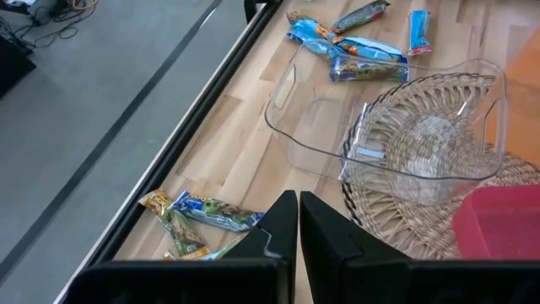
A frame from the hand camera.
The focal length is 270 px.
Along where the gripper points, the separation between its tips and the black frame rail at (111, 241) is 22.0 centimetres.
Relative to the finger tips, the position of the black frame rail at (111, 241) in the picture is lower.
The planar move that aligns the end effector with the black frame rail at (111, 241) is 23.8 centimetres left and 19.1 centimetres down.
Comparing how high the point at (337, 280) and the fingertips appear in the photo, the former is lower.
